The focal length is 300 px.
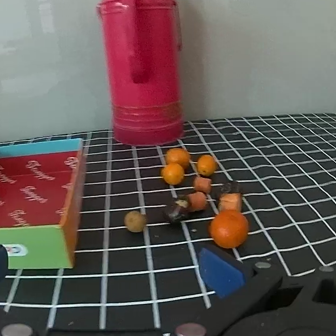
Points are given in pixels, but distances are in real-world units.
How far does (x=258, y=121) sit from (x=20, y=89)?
572 millimetres

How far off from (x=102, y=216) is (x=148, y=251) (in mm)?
90

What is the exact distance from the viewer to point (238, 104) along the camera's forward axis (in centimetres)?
72.1

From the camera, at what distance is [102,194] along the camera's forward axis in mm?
410

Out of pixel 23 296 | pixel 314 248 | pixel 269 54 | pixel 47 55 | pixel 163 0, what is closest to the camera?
pixel 23 296

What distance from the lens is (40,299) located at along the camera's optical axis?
0.237 metres

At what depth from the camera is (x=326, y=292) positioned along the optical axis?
85 mm

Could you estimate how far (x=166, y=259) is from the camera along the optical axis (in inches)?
11.60

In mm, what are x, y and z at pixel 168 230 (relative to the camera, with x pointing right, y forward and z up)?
(2, 337, -72)

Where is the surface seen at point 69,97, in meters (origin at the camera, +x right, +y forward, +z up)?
(-0.224, 0.641, 0.166)

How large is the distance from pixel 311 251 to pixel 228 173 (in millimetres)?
197

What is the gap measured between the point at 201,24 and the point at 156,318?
0.616m

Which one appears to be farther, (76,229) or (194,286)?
(76,229)

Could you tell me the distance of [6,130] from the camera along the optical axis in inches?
25.22

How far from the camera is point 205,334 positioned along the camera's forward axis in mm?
60

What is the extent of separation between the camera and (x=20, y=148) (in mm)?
440

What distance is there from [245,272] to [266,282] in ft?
0.048

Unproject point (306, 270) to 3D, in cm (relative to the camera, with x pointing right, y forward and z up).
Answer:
(14.9, 27.0, -10.2)

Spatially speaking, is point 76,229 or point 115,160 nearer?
point 76,229

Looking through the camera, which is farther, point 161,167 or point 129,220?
point 161,167

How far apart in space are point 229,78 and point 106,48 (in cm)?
31.6

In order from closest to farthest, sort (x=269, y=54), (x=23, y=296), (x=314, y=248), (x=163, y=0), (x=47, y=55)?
(x=23, y=296)
(x=314, y=248)
(x=163, y=0)
(x=47, y=55)
(x=269, y=54)

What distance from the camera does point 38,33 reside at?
1.862 ft
